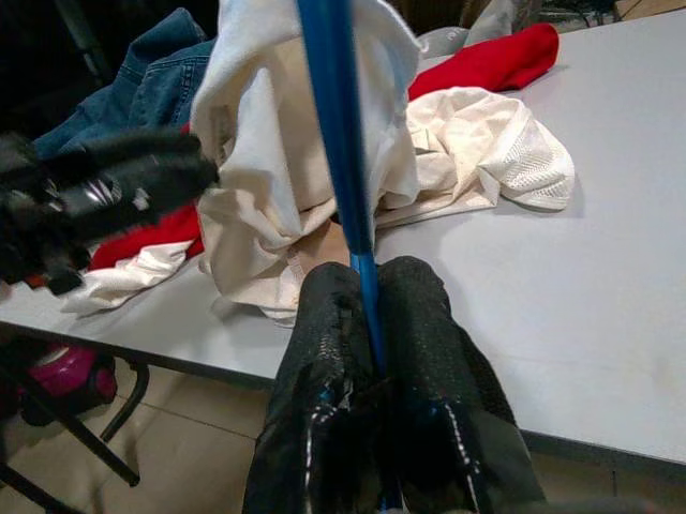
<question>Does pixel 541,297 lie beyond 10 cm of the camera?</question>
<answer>yes</answer>
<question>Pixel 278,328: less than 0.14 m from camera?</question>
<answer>no</answer>
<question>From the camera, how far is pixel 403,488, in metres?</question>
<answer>0.063 m, roughly.</answer>
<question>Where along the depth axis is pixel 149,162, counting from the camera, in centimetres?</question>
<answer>That's 18.8 cm.</answer>
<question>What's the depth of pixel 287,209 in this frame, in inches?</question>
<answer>Looks like 8.8 in.</answer>
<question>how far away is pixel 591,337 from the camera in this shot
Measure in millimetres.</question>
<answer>Roughly 221 mm from the viewpoint.</answer>
